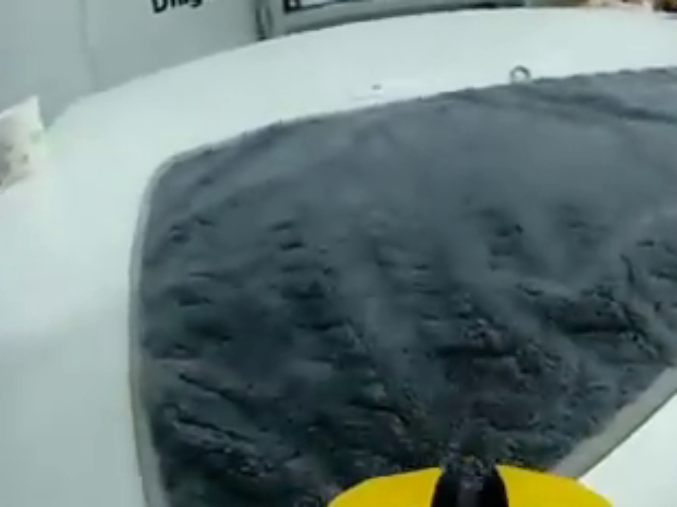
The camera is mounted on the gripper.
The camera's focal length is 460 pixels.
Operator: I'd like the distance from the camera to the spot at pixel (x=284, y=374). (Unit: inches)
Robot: 6.4in
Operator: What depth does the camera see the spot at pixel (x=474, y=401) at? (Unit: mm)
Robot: 140mm
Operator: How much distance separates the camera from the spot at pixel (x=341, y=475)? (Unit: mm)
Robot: 129mm
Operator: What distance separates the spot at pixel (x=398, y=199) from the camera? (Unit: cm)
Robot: 24.8cm
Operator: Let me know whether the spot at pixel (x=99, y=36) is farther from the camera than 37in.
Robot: yes
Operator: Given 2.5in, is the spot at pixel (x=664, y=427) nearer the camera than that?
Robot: no
